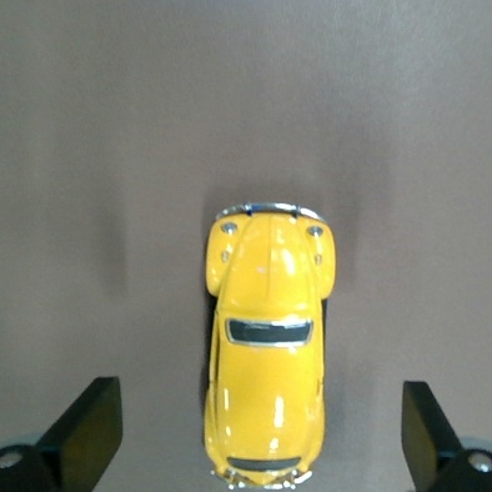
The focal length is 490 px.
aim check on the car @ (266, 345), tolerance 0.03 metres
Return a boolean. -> True
